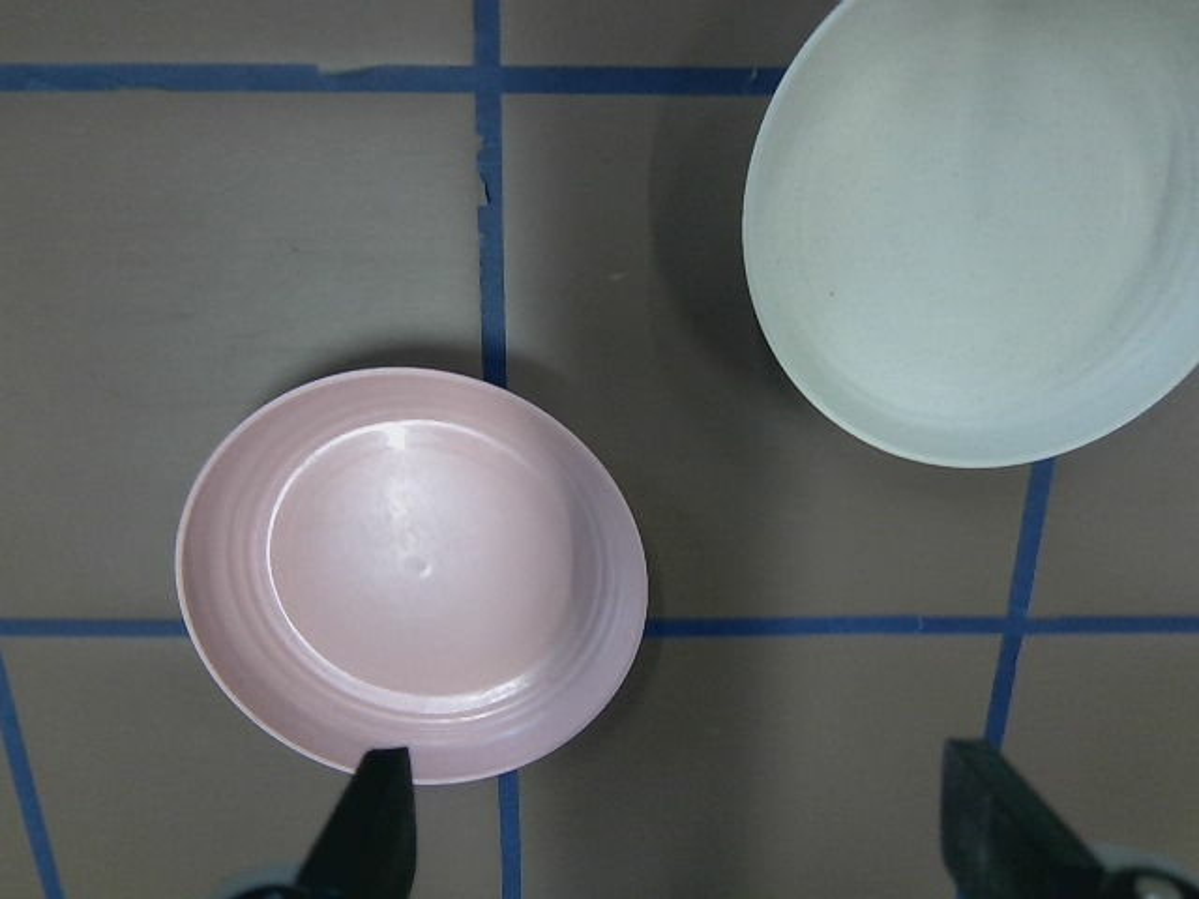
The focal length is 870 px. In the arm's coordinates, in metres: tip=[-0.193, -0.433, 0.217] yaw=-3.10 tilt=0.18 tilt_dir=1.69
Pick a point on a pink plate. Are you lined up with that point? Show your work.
Pink plate: pixel (409, 560)
Going straight down, the gripper lands at: (628, 434)
Gap right in the image ≈ -0.100 m
Gap up in the image ≈ -0.058 m
Image right, in the arm's axes = (cos(yaw), sin(yaw)) = (cos(-3.10), sin(-3.10)) = (-0.999, -0.042)
Image up, in the arm's axes = (-sin(yaw), cos(yaw)) = (0.042, -0.999)
Move = gap right × image right + gap up × image up = -0.100 × (-0.999, -0.042) + (-0.058) × (0.042, -0.999) = (0.097, 0.062) m
Goal = tip + move = (-0.193, -0.433) + (0.097, 0.062) = (-0.096, -0.371) m
Distance to move = √(0.097² + 0.062²) = 0.115 m
Lined up (within 0.02 m)? 0.115 ≥ 0.02, so no
